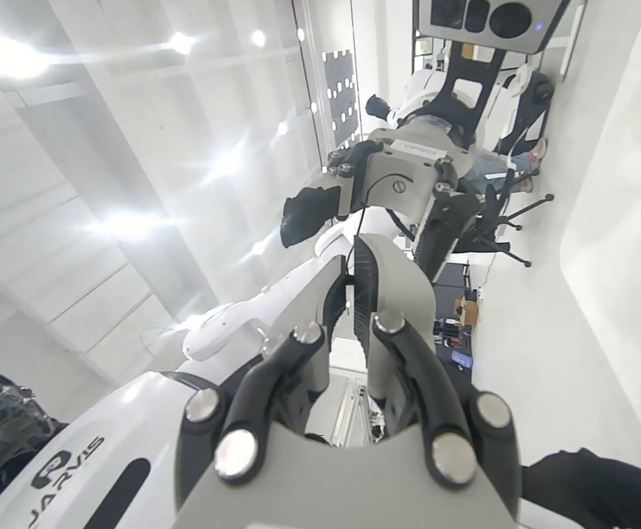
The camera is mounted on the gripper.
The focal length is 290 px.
Operator: What's the 3D distance the spot at pixel (335,85) to the spot at pixel (381,50)? Tell me briefly.
Robot: It comes to 114 cm.
Operator: If you measured straight from the spot at pixel (459,226) to the spot at pixel (429,497) with a ruler, what would you get? Tell me briefly.
Robot: ~13 cm
Operator: Guess how far the spot at pixel (622,212) is from the lens. Tell me briefly.
Robot: It's roughly 27 cm from the lens.
Operator: the spot at pixel (381,50) vs the spot at pixel (429,497), which is further away
Tell me briefly.
Robot: Farther: the spot at pixel (381,50)
Operator: Of the spot at pixel (58,92) and the spot at pixel (173,25), which is a longer way from the camera? Tell me briefly.
Robot: The spot at pixel (173,25) is farther.
Operator: how far away is the spot at pixel (335,85) from the camera in this shot
Tell me briefly.
Robot: It's roughly 589 cm from the lens.
Operator: Checking: how far is the spot at pixel (622,212) from the spot at pixel (173,25)? Tell me briefly.
Robot: 521 cm
